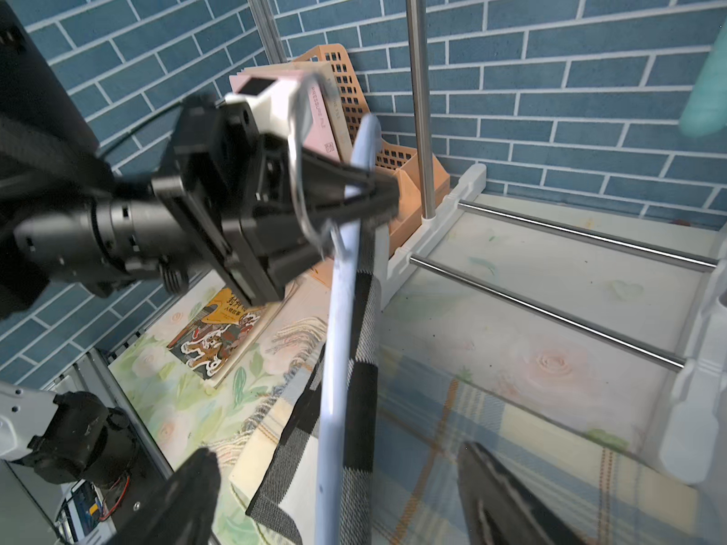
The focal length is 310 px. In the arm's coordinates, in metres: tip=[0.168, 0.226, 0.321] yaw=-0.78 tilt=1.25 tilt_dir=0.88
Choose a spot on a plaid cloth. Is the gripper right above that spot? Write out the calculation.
Plaid cloth: at (611, 498)
Going straight down, the gripper lands: below the image
Gap right in the image ≈ 0.193 m
Gap up in the image ≈ 0.039 m
Image right, in the arm's axes = (cos(yaw), sin(yaw)) = (cos(-0.78), sin(-0.78)) = (0.711, -0.703)
Image up, in the arm's axes = (-sin(yaw), cos(yaw)) = (0.703, 0.711)
Move = gap right × image right + gap up × image up = 0.193 × (0.711, -0.703) + 0.039 × (0.703, 0.711) = (0.165, -0.108) m
Target = tip + move = (0.168, 0.226) + (0.165, -0.108) = (0.333, 0.118) m
Distance to move = √(0.165² + (-0.108)²) = 0.197 m
Lined up (within 0.02 m)? 0.197 ≥ 0.02, so no
